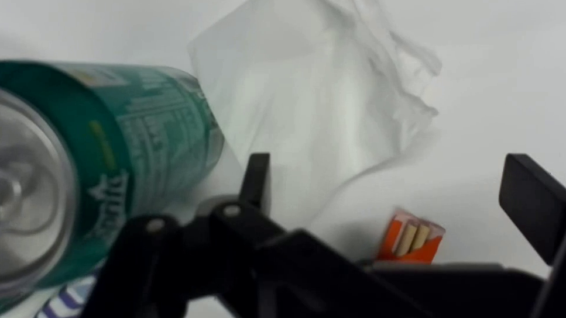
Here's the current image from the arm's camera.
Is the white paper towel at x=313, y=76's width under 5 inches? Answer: yes
